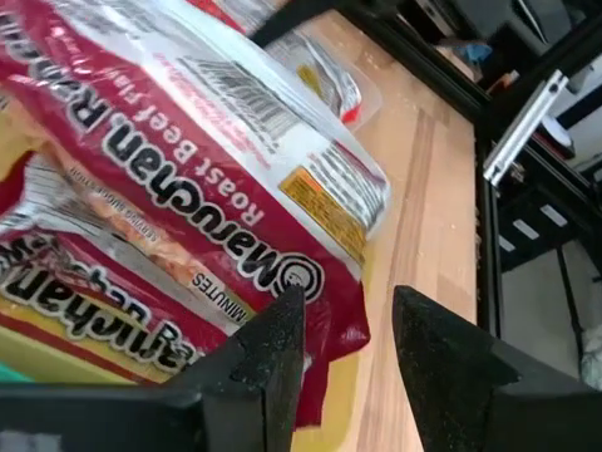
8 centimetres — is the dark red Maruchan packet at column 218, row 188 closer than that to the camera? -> No.
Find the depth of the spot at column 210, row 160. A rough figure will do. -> Approx. 12 centimetres.
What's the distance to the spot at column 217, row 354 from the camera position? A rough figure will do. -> Approx. 7 centimetres.
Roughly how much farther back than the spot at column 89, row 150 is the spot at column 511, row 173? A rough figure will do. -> Approx. 47 centimetres.
